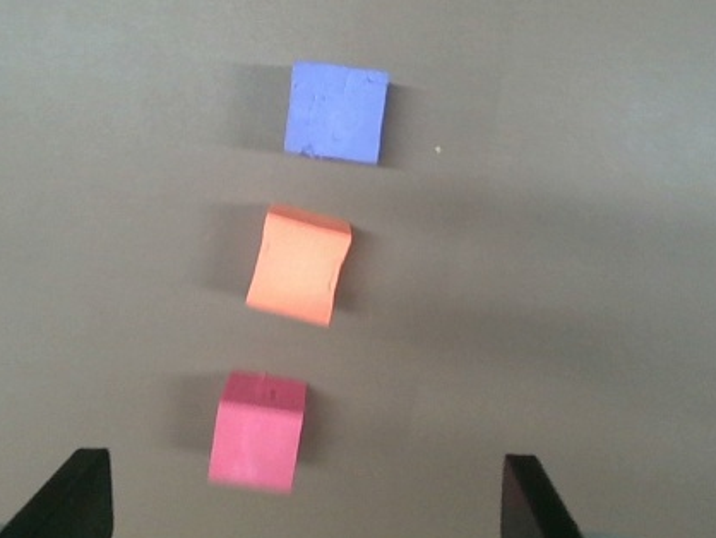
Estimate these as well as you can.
[request] What depth would a depth sensor at the camera report for pixel 686,436? No need to be exact. Reply in plain English.
[reply] Its depth is about 0.55 metres.
[request] camera distance: pixel 249,496 less than pixel 127,38? Return a boolean.
[reply] false
[request] Tell me how far into the scene pixel 52,305 sits, measured from the camera. No need to be exact. Reply in plain English.
[reply] Approximately 0.50 metres.
